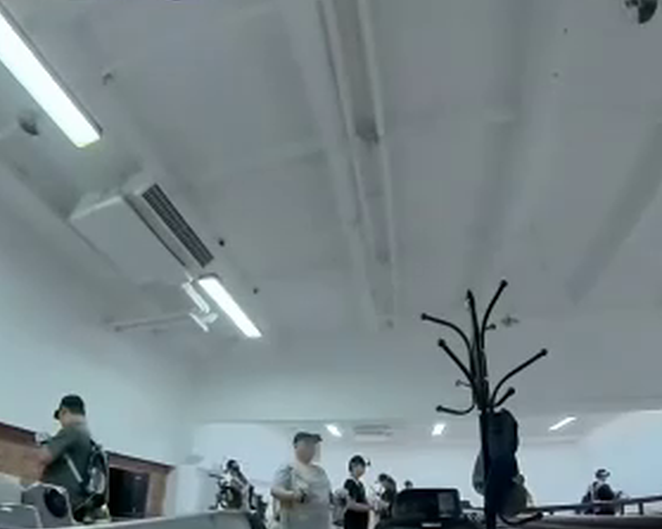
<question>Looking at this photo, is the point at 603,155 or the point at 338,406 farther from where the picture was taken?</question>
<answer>The point at 338,406.</answer>
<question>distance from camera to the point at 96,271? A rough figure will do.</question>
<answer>~3.9 m.</answer>
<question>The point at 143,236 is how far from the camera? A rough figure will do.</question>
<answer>~2.8 m.</answer>
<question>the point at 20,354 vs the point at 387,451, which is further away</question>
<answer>The point at 387,451.</answer>
